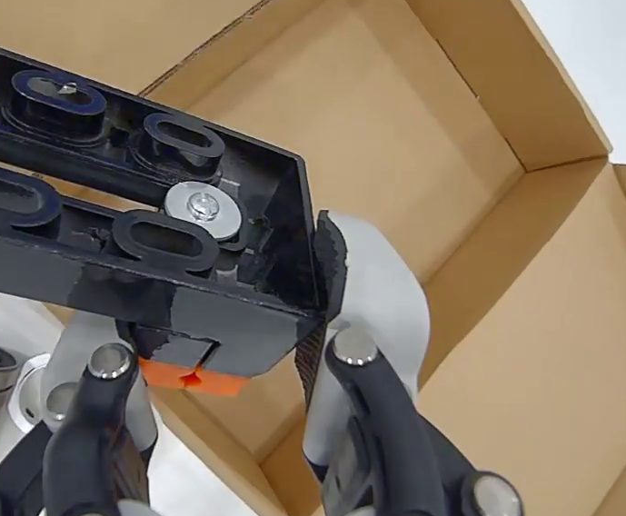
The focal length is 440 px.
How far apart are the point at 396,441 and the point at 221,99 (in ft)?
0.807

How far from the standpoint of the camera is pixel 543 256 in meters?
0.280

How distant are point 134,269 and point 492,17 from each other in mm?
298

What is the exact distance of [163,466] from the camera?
0.855 ft

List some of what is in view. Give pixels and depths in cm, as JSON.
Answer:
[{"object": "housing", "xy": [35, 191], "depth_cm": 8.2}]

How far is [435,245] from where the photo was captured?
0.327m

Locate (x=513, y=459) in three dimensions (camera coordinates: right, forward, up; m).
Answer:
(0.126, 0.284, -0.128)

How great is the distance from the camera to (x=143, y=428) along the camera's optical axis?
3.41 inches

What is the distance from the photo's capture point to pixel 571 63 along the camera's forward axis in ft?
1.409

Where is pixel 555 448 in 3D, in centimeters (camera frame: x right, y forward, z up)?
(16.3, 30.4, -12.9)

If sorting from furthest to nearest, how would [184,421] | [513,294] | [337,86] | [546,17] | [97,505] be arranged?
1. [546,17]
2. [337,86]
3. [513,294]
4. [184,421]
5. [97,505]

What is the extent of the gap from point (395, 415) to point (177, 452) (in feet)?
0.754

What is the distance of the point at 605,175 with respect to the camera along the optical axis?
0.986 ft

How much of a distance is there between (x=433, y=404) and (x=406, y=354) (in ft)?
0.565

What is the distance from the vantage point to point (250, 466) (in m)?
0.251

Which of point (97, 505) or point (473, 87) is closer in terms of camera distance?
point (97, 505)

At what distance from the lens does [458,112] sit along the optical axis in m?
0.334

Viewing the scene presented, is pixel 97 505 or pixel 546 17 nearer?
pixel 97 505
